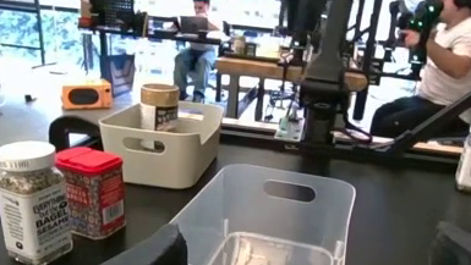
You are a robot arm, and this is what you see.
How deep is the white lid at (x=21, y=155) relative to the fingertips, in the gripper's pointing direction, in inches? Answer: 9.3in.
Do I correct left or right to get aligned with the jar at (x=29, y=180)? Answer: Left.
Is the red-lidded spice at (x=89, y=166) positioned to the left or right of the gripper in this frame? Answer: Left.
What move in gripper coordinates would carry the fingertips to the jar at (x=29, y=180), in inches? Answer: Left by 9.0in, down by 2.7in and forward by 9.2in.
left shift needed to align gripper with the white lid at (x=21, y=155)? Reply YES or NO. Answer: YES.
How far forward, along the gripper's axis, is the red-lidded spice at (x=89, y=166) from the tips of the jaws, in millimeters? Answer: 289mm.
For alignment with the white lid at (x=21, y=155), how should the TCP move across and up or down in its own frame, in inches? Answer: Left by 9.1in and down by 1.8in.
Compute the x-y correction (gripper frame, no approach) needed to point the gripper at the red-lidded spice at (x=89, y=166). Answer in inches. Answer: Left by 7.8in and down by 2.9in.
